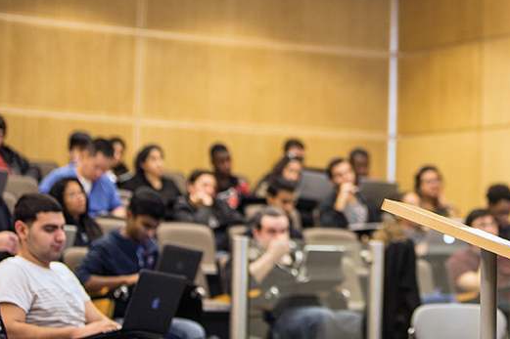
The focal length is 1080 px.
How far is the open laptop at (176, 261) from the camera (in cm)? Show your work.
Edge pixels: (160, 254), (199, 267)
Physical size: about 20.4 cm
Apparent size = sqrt((199 - 160)^2 + (267 - 254)^2) = 41 px
Distance = focal length * physical size / apparent size = 1080 * 20.4 / 41 = 537.4 cm
